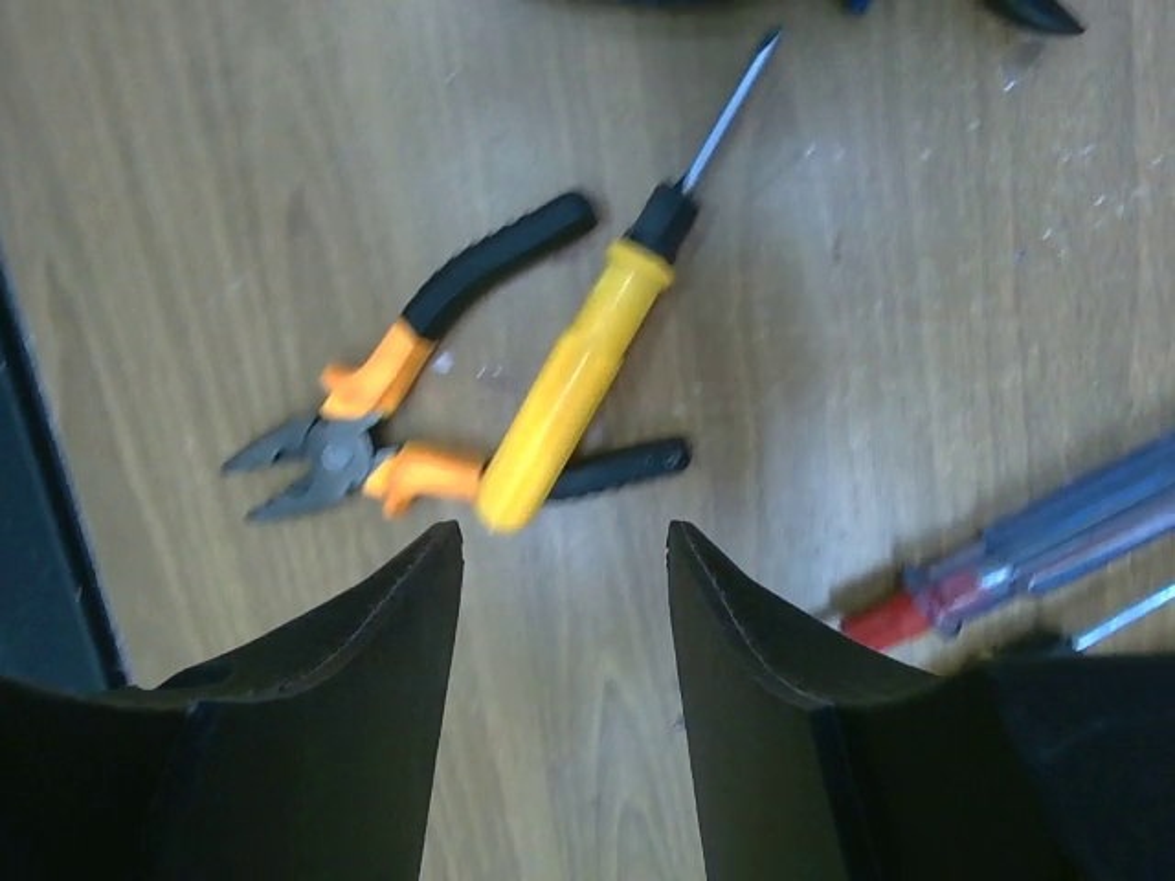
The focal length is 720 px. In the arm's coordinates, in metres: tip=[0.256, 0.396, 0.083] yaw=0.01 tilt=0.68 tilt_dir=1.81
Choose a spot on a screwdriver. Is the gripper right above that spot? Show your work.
Screwdriver: pixel (581, 368)
Spot straight below the gripper: (604, 474)
Gap right in the picture ≈ -0.004 m
Gap up in the picture ≈ 0.031 m
Picture right, in the arm's axes = (cos(yaw), sin(yaw)) = (cos(0.01), sin(0.01)) = (1.000, 0.010)
Picture up, in the arm's axes = (-sin(yaw), cos(yaw)) = (-0.010, 1.000)
Move = gap right × picture right + gap up × picture up = -0.004 × (1.000, 0.010) + 0.031 × (-0.010, 1.000) = (-0.004, 0.031) m
New position = tip + move = (0.256, 0.396) + (-0.004, 0.031) = (0.252, 0.427) m
Distance to move = √((-0.004)² + 0.031²) = 0.031 m
Lined up (within 0.02 m)? 0.031 ≥ 0.02, so no
